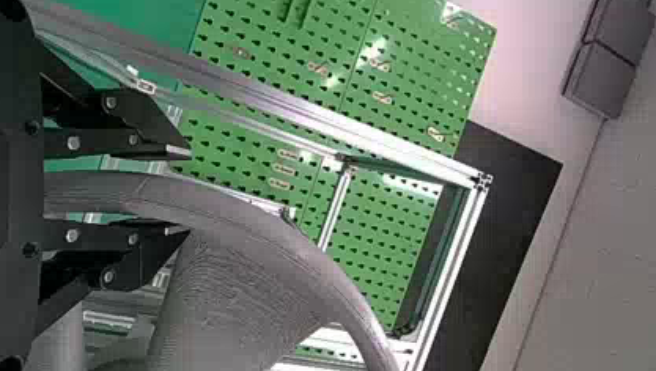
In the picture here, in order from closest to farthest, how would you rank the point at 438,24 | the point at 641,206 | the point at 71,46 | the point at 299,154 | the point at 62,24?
1. the point at 62,24
2. the point at 71,46
3. the point at 299,154
4. the point at 438,24
5. the point at 641,206

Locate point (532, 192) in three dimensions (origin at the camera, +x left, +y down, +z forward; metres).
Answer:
(-0.937, 0.033, 1.550)

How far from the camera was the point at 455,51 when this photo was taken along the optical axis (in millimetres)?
1271

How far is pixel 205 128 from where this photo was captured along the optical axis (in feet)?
3.431

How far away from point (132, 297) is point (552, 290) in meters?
1.953

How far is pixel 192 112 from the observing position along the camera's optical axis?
1.030 metres

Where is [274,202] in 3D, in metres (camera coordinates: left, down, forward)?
(0.174, 0.054, 1.105)

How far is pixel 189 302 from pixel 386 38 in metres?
1.206

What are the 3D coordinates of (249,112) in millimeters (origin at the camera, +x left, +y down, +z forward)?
(250, -232, 1077)

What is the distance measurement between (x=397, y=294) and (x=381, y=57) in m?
0.893

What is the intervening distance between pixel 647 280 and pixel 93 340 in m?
1.896

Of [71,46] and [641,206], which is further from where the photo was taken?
[641,206]

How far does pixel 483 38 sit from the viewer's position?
1301 mm

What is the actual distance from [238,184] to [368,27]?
69.2cm

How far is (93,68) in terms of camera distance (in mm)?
432

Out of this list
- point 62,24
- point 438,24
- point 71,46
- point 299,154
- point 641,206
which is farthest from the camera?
point 641,206

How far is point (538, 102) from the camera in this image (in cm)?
154.9

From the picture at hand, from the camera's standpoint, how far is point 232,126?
106.8cm

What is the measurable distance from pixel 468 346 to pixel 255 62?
1510 mm

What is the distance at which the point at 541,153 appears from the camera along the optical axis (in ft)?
5.221

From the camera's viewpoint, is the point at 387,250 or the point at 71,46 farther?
the point at 387,250

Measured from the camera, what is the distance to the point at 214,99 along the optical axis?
3.433ft

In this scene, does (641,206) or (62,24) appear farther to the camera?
(641,206)
